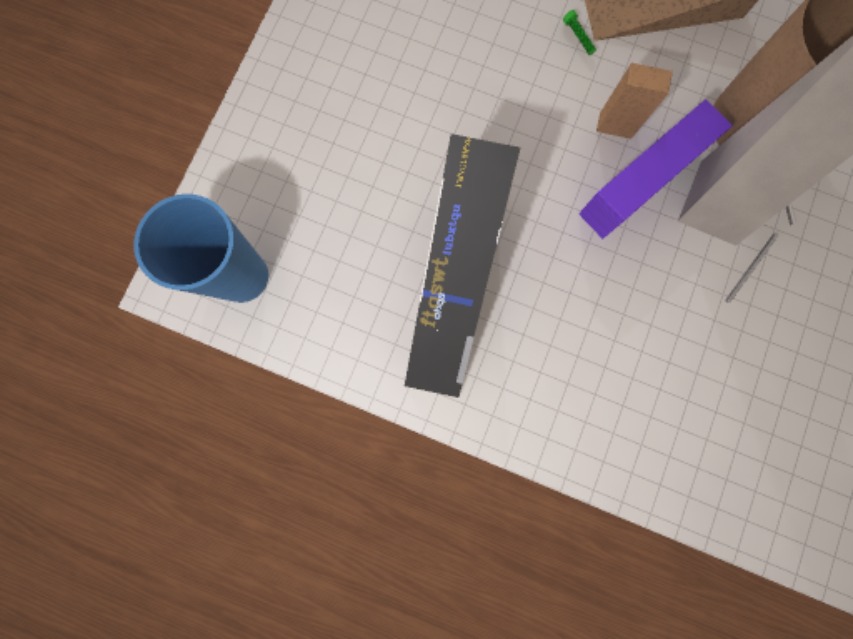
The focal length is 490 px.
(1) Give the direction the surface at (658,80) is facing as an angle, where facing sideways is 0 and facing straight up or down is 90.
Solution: 88 degrees.
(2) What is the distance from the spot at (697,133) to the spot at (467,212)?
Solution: 0.205 m.
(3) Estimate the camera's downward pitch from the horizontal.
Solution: 82 degrees.
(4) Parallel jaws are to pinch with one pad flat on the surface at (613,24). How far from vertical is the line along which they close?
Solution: 14 degrees.
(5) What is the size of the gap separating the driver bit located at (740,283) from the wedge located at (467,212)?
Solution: 0.206 m.
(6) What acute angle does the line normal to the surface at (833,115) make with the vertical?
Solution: 72 degrees.
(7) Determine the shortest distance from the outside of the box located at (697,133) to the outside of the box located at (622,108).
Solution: 0.020 m.
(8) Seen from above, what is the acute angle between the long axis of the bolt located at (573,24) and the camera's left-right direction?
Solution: 61 degrees.
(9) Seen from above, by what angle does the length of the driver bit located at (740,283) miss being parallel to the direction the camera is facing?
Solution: 39 degrees.
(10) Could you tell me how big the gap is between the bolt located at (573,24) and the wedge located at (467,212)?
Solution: 0.169 m.
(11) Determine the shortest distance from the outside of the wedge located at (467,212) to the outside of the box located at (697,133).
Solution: 0.072 m.
